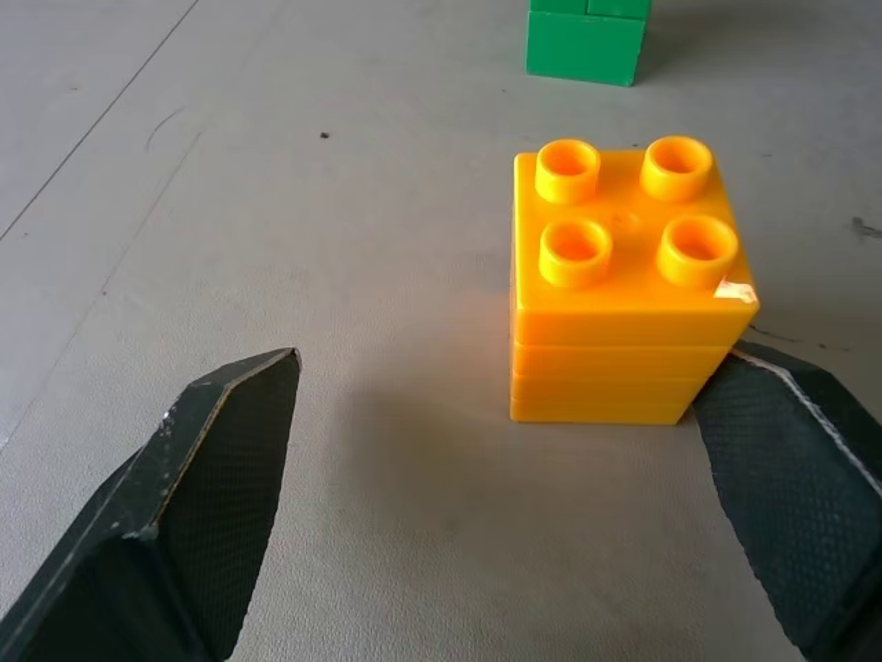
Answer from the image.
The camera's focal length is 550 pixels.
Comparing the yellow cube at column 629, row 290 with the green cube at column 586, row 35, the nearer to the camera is the yellow cube.
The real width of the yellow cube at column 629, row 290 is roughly 0.03 m.
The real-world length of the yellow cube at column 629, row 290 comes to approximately 0.05 m.
